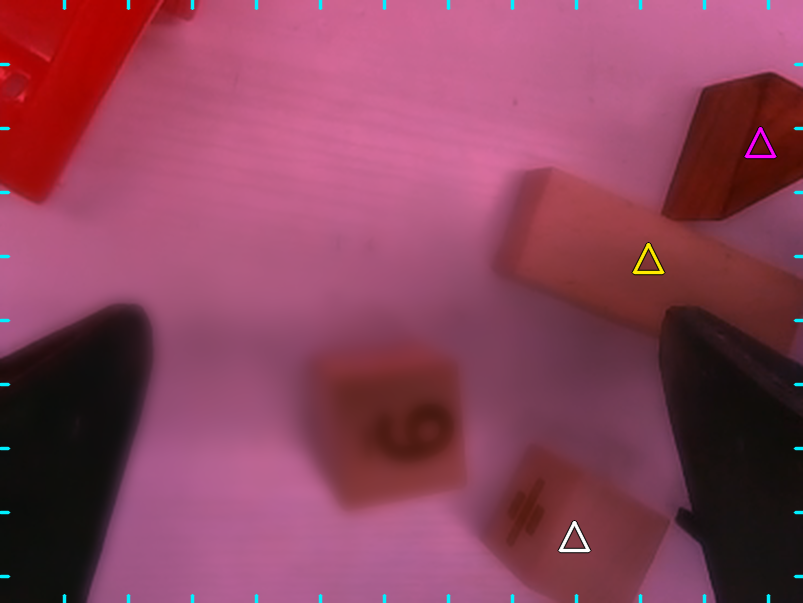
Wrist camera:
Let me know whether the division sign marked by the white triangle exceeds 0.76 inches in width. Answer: yes
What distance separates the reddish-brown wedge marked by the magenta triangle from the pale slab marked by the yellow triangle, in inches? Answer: 1.6
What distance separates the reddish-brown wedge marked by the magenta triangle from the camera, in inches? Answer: 8.7
